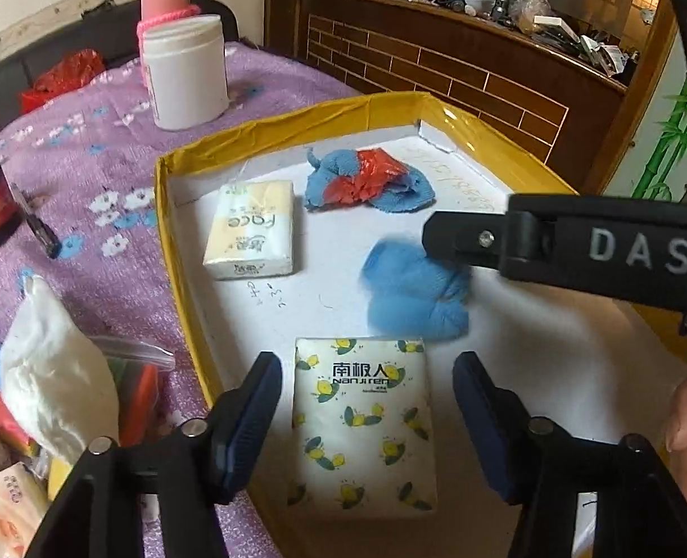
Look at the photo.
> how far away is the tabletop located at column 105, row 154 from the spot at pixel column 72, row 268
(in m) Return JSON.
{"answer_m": 0.154}
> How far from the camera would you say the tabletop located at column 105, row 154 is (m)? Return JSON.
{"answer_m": 0.269}
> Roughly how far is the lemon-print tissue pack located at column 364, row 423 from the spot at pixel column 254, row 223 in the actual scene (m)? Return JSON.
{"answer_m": 0.122}
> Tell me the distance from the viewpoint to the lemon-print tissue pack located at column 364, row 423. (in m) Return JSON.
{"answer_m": 0.118}
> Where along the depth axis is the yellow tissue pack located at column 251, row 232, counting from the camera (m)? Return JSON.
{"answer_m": 0.183}
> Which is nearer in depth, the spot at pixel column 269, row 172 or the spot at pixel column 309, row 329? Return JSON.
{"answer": "spot at pixel column 309, row 329"}
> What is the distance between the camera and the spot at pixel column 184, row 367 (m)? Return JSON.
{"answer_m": 0.152}
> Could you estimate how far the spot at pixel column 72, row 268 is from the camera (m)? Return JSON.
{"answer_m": 0.183}
